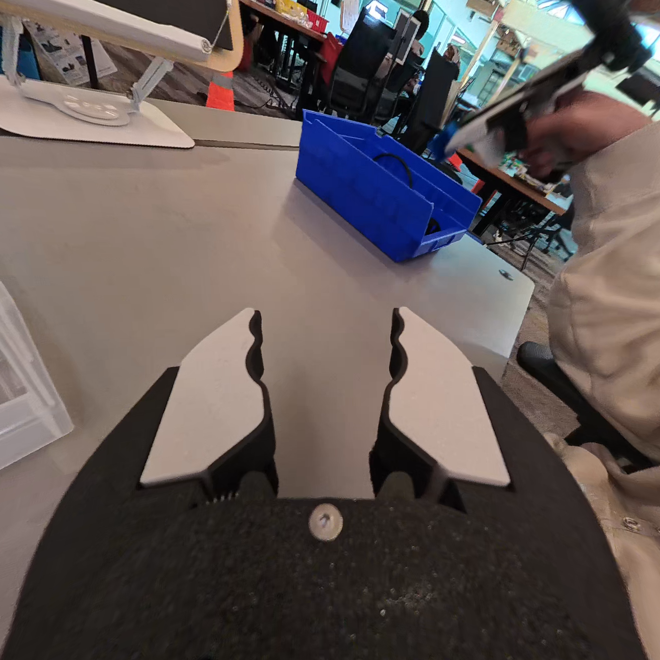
[request] Checking: how far is point <398, 83> from my camera right now (inches)?
[reply] 122.7 inches.
[request] what depth is point <514, 432> at
(Unit: inches)
[reply] 2.7 inches.
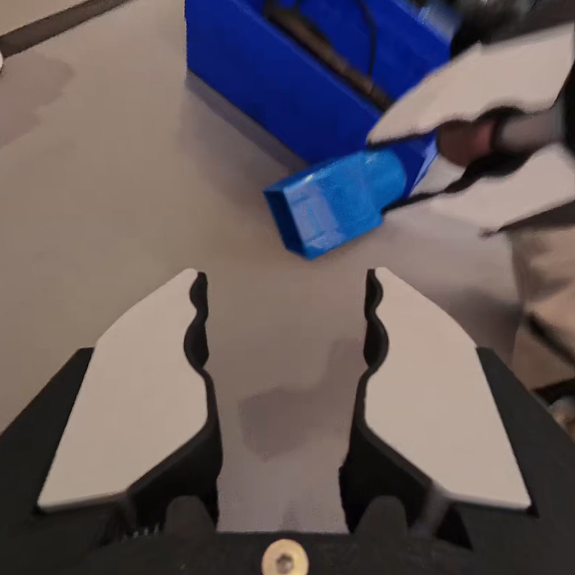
[request] Checking: how far is point <516, 489> from my camera right now (inches)?
[reply] 2.4 inches.
[request] what depth is point <413, 383> at
(Unit: inches)
[reply] 3.1 inches.
